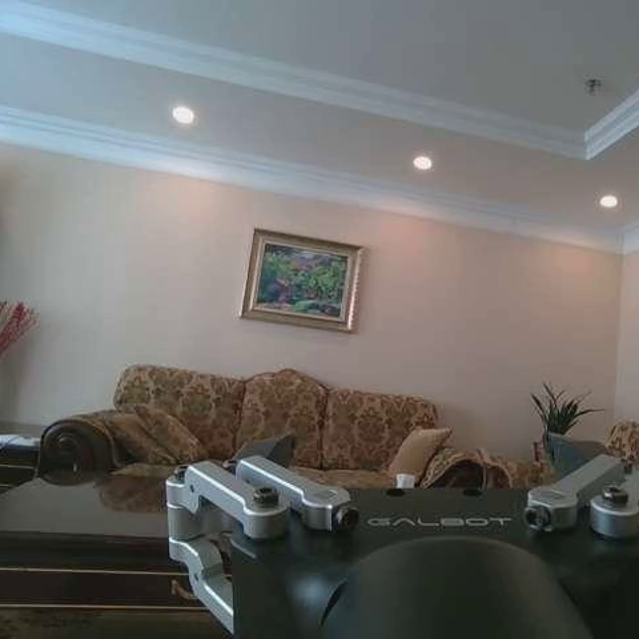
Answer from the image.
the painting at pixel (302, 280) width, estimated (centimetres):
75.7
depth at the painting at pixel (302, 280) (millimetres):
3631
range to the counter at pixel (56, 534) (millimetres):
1347
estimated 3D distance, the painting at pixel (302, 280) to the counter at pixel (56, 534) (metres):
2.452
